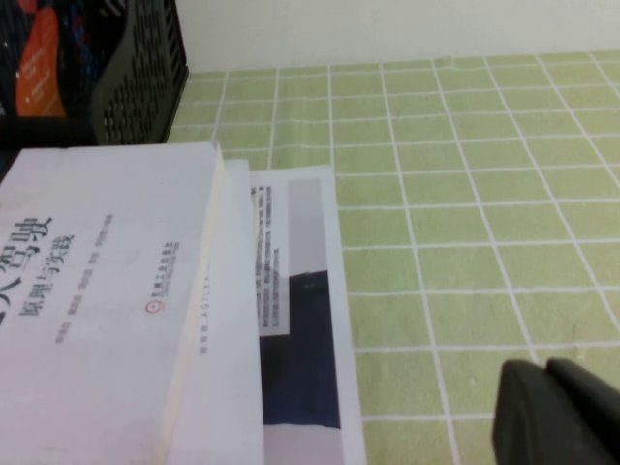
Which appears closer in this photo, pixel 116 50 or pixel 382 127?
pixel 116 50

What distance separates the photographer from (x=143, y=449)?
0.573 ft

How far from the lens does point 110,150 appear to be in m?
0.30

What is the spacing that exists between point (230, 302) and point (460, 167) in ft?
0.81

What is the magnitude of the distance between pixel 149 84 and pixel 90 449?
315 millimetres

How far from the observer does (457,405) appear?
276mm

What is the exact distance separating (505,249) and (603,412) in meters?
0.28

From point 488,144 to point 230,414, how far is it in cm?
32.2

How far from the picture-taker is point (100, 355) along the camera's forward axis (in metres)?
0.20

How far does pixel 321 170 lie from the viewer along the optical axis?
0.33 meters

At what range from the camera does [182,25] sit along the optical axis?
0.54m

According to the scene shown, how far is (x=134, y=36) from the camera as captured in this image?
39.9 centimetres

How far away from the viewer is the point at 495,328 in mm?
310

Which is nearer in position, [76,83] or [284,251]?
[284,251]

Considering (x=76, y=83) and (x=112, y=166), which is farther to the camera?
(x=76, y=83)

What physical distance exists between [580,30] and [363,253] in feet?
1.14

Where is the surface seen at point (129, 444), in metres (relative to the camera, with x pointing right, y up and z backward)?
(-0.052, -0.061, -0.176)

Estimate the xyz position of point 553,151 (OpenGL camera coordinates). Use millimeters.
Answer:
(183, 64, -432)

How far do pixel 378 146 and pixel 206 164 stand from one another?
0.20m

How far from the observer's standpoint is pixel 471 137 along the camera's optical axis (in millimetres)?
452

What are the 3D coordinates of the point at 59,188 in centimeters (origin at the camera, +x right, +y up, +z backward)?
(-11.3, 2.4, -27.5)

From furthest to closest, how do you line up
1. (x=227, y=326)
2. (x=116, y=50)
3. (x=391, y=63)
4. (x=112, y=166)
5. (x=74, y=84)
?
(x=391, y=63), (x=74, y=84), (x=116, y=50), (x=112, y=166), (x=227, y=326)

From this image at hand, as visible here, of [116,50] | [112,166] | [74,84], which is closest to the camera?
[112,166]
